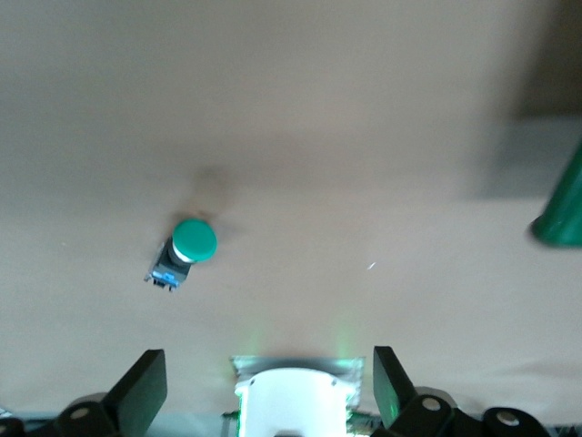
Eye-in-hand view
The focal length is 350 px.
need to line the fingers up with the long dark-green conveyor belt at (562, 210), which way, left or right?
right
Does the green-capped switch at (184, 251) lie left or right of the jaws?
left
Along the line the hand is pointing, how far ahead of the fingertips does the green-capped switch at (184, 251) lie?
4.6 in
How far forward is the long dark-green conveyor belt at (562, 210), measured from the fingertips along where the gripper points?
1.8 in
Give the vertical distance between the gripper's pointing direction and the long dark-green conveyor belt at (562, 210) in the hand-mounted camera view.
up: 2.6 in
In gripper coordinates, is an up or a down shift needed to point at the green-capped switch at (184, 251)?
up
